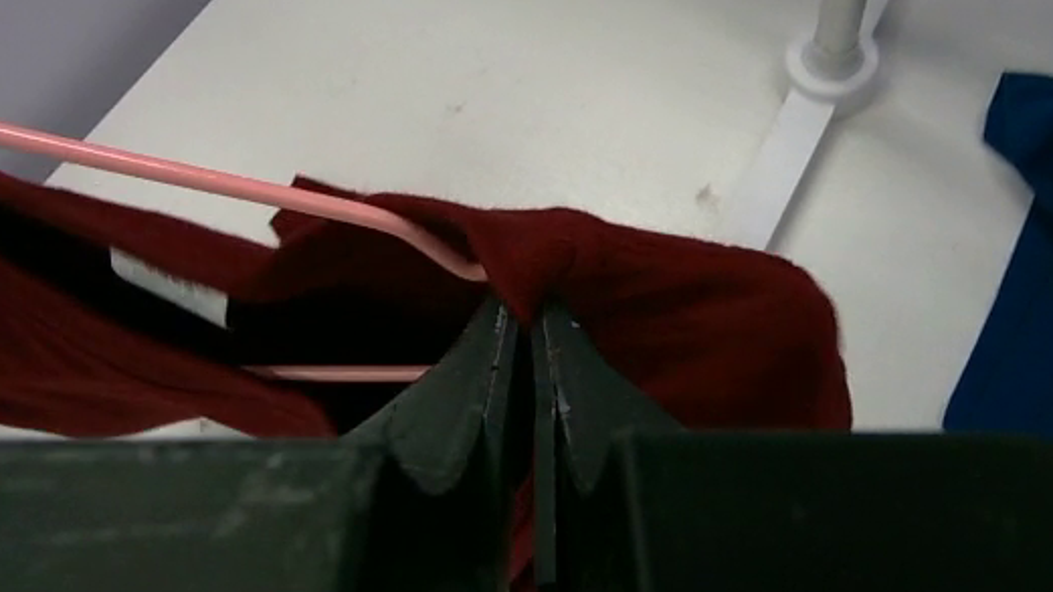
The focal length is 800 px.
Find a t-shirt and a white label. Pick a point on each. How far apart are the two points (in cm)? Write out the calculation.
T-shirt: pixel (13, 318), depth: about 17.9 cm
White label: pixel (197, 298), depth: about 17.7 cm
Offset in the image plane: about 4.3 cm
Depth offset = 17.9 - 17.7 = 0.2 cm
Total distance = sqrt(offset in the image plane^2 + depth offset^2) = sqrt(4.3^2 + 0.2^2) = 4.3 cm
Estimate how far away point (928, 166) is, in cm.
47.0
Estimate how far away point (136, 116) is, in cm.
66.9
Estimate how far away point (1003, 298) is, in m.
0.42
